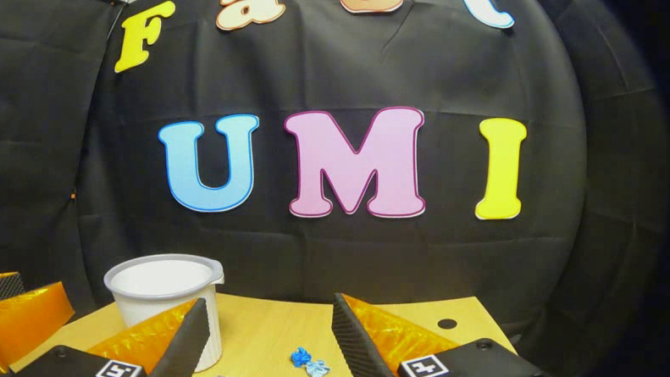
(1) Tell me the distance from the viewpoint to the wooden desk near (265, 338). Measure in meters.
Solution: 0.552 meters
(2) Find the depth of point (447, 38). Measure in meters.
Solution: 0.657 meters
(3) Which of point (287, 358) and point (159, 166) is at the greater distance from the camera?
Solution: point (159, 166)
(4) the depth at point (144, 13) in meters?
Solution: 0.727 meters
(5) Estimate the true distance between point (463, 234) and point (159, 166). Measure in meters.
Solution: 0.968 meters
